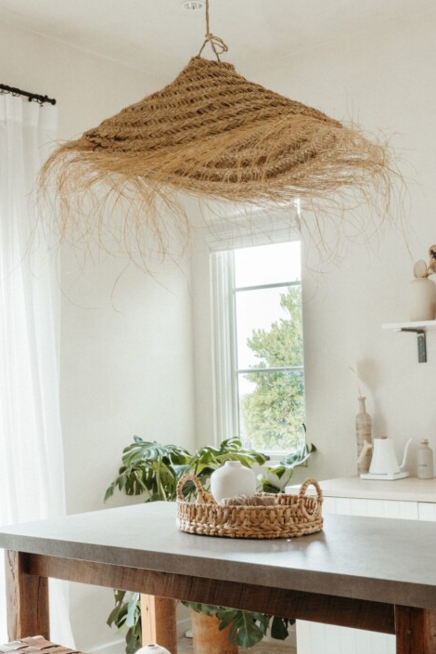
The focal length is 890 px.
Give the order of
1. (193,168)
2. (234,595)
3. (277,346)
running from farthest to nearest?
(277,346), (193,168), (234,595)

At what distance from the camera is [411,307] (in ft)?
12.6

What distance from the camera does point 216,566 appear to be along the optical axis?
6.31 ft

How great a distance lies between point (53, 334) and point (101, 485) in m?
0.81

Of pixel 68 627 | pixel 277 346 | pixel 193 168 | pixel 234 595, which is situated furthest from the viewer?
pixel 277 346

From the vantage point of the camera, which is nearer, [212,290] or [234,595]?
[234,595]

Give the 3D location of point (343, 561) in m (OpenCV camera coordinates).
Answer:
(0.27, 0.50, 1.84)

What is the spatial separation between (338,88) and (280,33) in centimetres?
36

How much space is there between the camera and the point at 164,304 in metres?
4.70

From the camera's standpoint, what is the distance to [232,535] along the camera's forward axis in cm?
219

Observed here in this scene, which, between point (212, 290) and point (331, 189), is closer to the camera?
point (331, 189)

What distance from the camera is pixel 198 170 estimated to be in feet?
8.62

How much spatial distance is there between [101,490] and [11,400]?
0.77 metres

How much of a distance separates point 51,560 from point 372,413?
210 cm

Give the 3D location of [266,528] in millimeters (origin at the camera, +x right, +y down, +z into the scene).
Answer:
(121, 500, 2176)

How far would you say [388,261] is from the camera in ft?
13.5

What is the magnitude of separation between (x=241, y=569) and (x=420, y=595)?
0.44 m

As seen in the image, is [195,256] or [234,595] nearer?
[234,595]

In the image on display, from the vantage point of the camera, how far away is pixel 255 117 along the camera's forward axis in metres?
2.13

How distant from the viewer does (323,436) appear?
14.1 ft

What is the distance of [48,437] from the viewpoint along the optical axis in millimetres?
3798

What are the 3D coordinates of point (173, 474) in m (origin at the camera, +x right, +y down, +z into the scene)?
(-0.21, 0.69, 4.14)

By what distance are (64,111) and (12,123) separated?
43 cm
